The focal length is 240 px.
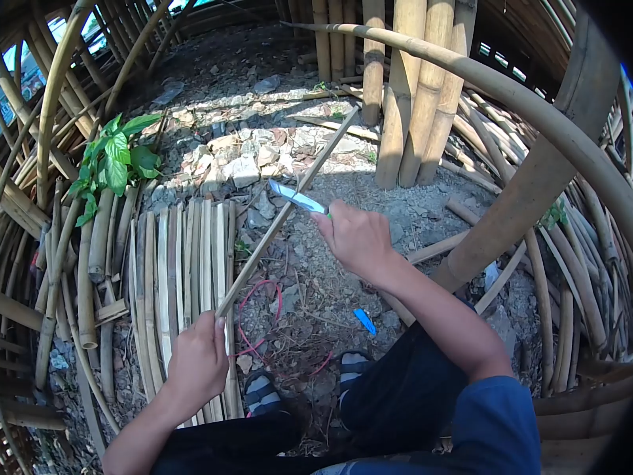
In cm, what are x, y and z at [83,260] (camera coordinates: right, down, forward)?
(-89.8, 8.4, 61.6)

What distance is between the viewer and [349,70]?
52.24 inches

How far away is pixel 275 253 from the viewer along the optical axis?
84.3 centimetres

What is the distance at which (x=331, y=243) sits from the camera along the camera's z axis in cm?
32.9

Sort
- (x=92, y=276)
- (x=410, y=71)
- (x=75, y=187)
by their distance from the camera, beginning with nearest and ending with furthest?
(x=410, y=71) → (x=92, y=276) → (x=75, y=187)

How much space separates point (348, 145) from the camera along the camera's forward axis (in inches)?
42.70

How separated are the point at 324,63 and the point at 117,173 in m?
1.344

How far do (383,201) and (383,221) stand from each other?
61.9cm

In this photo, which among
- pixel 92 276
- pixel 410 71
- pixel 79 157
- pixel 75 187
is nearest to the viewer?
pixel 410 71

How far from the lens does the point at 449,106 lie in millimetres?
626

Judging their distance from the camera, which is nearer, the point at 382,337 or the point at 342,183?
the point at 382,337

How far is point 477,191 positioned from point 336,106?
86.7cm

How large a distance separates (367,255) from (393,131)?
21.94 inches

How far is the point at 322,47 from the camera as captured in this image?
3.867 feet

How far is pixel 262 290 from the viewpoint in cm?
77.9

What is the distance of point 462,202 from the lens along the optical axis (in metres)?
0.907

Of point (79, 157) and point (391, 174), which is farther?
point (79, 157)

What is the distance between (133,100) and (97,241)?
1.617 meters

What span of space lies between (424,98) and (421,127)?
10.8 cm

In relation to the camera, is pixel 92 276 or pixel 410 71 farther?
pixel 92 276

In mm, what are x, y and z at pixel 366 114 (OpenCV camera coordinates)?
(275, -640, 1145)

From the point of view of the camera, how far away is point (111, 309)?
0.598m

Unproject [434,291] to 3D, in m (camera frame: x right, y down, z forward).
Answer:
(0.159, 0.070, 0.291)
